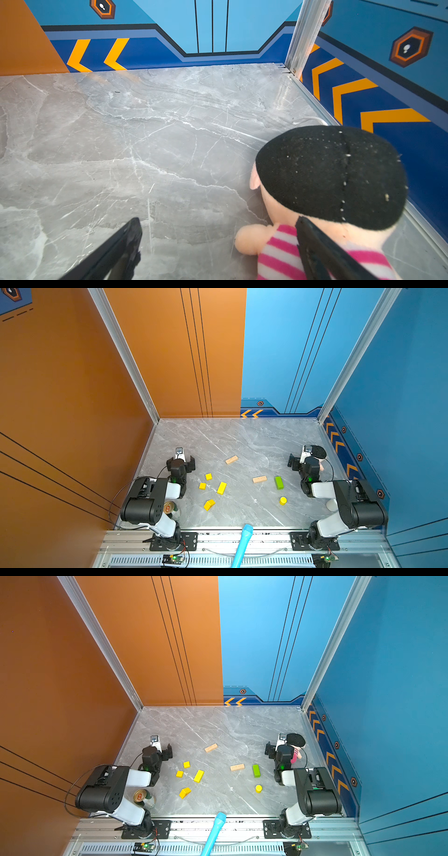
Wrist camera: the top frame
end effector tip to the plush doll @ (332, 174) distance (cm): 8.5
